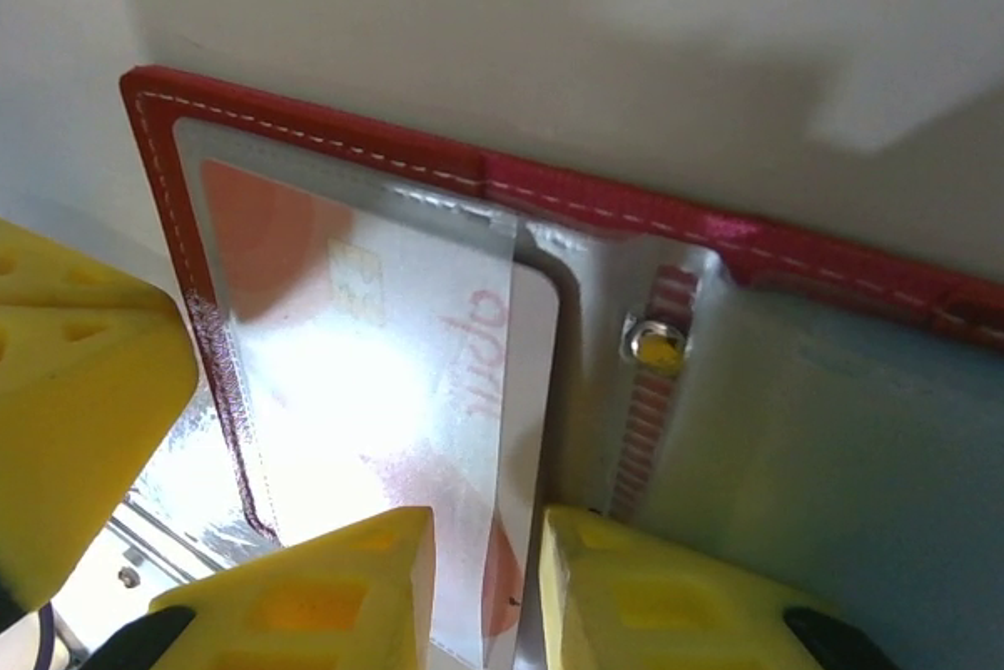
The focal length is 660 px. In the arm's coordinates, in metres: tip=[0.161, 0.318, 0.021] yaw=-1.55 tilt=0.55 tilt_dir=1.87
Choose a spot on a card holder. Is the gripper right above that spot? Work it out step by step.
Card holder: pixel (637, 450)
Spot straight below the gripper: (496, 528)
Error right in the image: about 0.016 m
Error up in the image: about 0.024 m
Image right, in the arm's axes = (cos(yaw), sin(yaw)) = (cos(-1.55), sin(-1.55)) = (0.021, -1.000)
Image up, in the arm's axes = (-sin(yaw), cos(yaw)) = (1.000, 0.021)
Move = error right * image right + error up * image up = 0.016 * (0.021, -1.000) + 0.024 * (1.000, 0.021) = (0.024, -0.015) m
Target = tip + move = (0.161, 0.318) + (0.024, -0.015) = (0.185, 0.303) m
Length of the move = sqrt(0.024^2 + (-0.015)^2) = 0.028 m
Lined up (within 0.02 m)? 0.028 >= 0.02, so no
